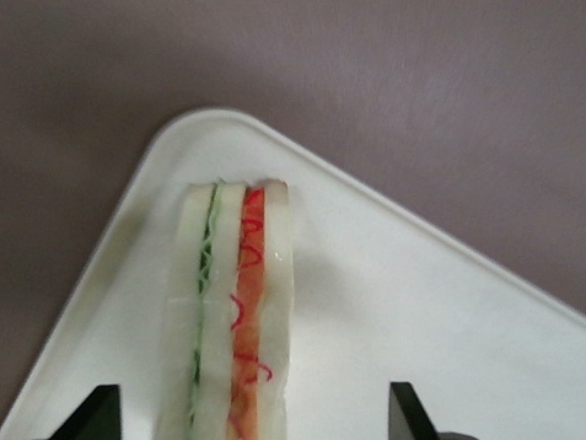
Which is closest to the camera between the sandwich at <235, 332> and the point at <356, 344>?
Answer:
the sandwich at <235, 332>
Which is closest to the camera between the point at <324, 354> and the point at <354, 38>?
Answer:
the point at <354, 38>
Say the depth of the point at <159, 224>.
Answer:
23.1 centimeters
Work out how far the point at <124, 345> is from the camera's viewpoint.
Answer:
24.7 centimeters
